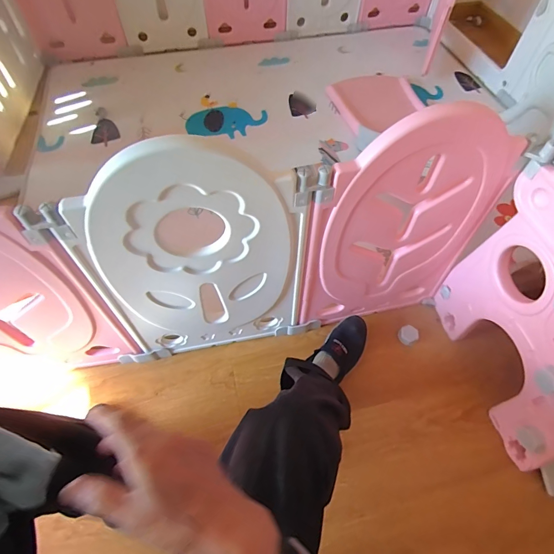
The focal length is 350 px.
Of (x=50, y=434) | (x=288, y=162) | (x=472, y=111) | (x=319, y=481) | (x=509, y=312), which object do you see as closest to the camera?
(x=319, y=481)

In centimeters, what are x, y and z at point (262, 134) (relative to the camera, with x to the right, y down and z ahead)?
(-5.8, -58.0, 143.8)

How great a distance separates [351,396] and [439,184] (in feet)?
1.73

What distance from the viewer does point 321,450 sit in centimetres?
44.4

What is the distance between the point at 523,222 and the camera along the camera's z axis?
0.66 m

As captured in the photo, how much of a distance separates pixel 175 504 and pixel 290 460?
0.17m

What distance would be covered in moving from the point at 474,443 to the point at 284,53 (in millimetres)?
1761

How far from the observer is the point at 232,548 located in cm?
25.8

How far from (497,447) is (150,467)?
2.742 ft

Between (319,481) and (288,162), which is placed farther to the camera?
(288,162)

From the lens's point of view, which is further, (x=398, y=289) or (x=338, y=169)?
(x=398, y=289)

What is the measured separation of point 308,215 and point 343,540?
64.6 centimetres

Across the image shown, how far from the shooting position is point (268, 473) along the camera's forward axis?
1.301ft

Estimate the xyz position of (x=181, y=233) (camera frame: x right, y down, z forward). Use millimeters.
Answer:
(-159, -73, 586)

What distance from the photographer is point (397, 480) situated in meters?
0.77

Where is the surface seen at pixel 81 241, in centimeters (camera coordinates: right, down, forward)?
(-30.1, -5.4, 54.3)

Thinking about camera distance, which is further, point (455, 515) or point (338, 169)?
point (455, 515)

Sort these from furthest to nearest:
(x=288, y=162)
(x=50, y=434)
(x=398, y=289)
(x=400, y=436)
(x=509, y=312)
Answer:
(x=288, y=162) → (x=398, y=289) → (x=400, y=436) → (x=509, y=312) → (x=50, y=434)

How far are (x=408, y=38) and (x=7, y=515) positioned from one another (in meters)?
2.22

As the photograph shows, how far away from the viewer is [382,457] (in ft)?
2.61

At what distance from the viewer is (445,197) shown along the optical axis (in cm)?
65.7

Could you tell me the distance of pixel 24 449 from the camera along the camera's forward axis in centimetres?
32.9

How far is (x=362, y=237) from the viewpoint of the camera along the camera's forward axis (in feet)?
2.28
